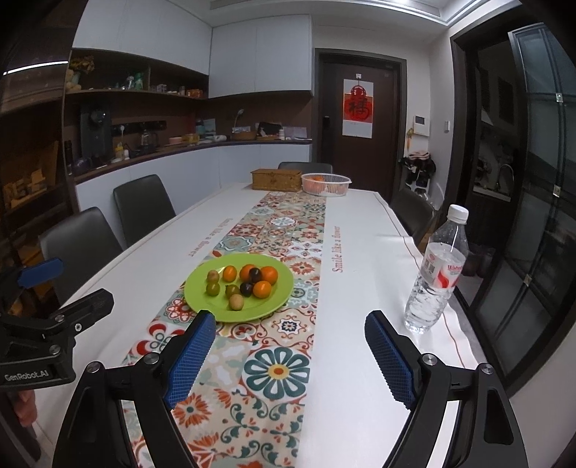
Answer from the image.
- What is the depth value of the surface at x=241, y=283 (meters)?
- Estimated at 0.411 m.
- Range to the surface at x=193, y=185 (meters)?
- The depth is 1.670 m.
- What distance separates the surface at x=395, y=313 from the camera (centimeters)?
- The depth is 36.9 cm.
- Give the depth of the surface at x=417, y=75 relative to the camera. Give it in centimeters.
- Depth: 163.9 cm.
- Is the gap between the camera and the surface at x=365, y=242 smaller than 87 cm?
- Yep
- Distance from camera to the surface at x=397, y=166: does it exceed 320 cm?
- Nope
